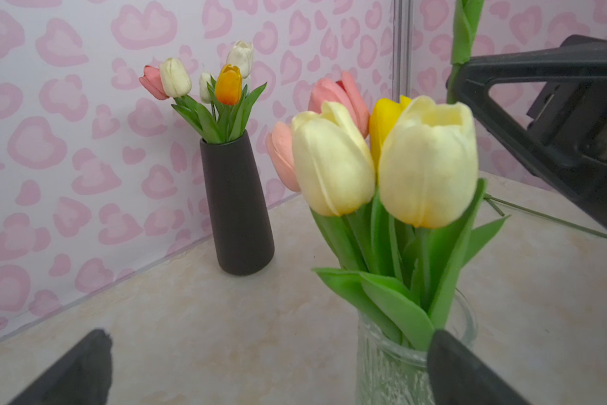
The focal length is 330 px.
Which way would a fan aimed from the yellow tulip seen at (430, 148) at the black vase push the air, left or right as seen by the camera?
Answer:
left
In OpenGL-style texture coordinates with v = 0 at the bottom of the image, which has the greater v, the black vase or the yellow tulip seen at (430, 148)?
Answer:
the yellow tulip
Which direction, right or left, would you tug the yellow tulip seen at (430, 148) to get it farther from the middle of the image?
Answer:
right
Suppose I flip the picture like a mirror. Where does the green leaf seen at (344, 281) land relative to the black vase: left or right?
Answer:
left
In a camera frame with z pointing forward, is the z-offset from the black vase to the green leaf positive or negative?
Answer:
negative
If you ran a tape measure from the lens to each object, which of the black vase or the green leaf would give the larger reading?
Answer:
the black vase
